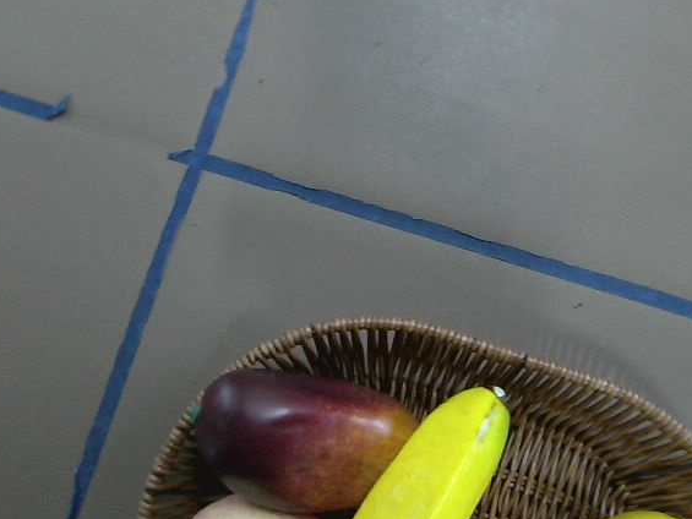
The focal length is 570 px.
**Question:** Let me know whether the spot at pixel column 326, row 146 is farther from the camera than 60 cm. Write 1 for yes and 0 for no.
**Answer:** 0

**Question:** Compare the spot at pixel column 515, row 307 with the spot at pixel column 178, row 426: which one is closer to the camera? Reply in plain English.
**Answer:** Out of the spot at pixel column 515, row 307 and the spot at pixel column 178, row 426, closest to the camera is the spot at pixel column 178, row 426.

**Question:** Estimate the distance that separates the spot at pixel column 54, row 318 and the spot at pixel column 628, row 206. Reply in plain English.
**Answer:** The estimated distance from the spot at pixel column 628, row 206 to the spot at pixel column 54, row 318 is 34.6 cm.

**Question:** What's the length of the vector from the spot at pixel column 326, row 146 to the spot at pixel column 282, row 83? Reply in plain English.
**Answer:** Going straight from the spot at pixel column 326, row 146 to the spot at pixel column 282, row 83 covers 4.7 cm.

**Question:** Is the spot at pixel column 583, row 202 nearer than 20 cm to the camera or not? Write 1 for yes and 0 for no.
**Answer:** 0

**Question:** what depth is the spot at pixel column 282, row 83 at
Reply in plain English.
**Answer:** Along the camera's viewing axis, the spot at pixel column 282, row 83 is 34.4 cm out.

